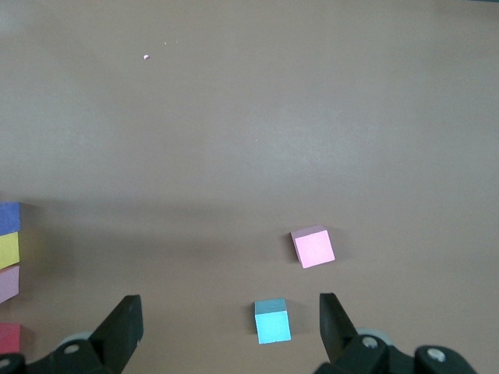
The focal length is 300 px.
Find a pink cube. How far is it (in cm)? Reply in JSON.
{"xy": [313, 243], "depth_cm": 55.9}
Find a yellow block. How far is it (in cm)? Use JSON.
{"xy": [9, 241], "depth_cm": 58.7}
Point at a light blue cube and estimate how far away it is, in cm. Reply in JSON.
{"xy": [270, 313], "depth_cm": 57.1}
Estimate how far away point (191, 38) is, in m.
0.59
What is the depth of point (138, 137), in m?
0.60
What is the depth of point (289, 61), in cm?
59.5
